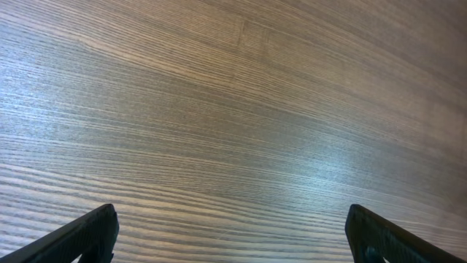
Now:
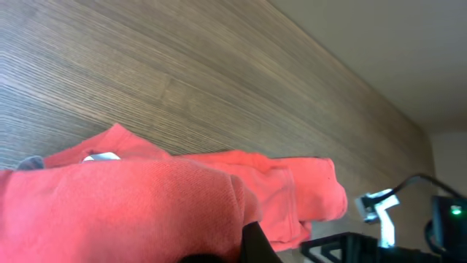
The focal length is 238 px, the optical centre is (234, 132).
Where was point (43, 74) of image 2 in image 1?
[124, 33]
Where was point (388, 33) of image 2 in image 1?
out of view
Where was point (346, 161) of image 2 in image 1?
[447, 98]
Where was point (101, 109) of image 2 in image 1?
[182, 63]
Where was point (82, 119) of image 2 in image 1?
[167, 75]
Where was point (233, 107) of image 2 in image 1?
[314, 46]
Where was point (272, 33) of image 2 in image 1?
out of view
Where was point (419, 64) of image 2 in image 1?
out of view
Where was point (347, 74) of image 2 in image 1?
out of view
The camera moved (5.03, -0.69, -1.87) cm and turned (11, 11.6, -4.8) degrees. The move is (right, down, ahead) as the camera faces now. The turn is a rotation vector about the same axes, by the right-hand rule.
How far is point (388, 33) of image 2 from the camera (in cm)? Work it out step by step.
In image 1: out of view, so can't triangulate
Depth ≈ 51.7 cm
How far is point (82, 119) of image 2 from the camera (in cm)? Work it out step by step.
In image 1: (167, 75)
Lens distortion: small
Corrected for the turn = (167, 75) rotated by (-11, -11.6, 4.8) degrees = (118, 112)
Parallax in x = 118 - 82 = 36 px
Pixels from centre = 118 - 234 = -116 px
Depth = (focal length × move right - pixels from centre × move ahead) / parallax = (238 × 5.03 - (-116) × (-1.87)) / 36 = (1197.14 - 216.92) / 36 = 980.22 / 36 = 27.2 cm
